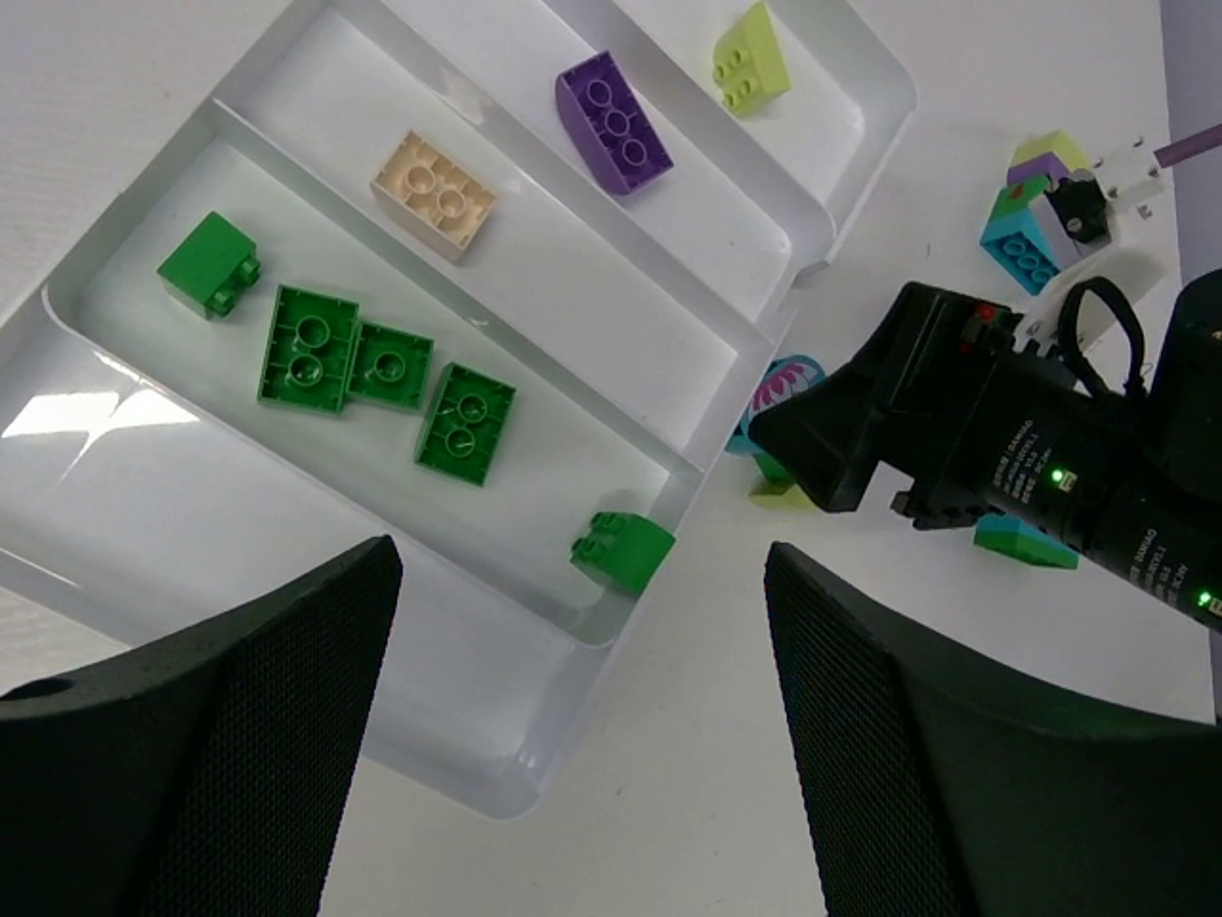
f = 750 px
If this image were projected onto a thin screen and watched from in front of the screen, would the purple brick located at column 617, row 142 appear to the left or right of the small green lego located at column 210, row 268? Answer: Right.
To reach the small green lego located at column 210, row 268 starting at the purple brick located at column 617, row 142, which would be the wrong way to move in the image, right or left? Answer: Right.
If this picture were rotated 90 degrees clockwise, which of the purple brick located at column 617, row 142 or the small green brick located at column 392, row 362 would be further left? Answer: The small green brick.
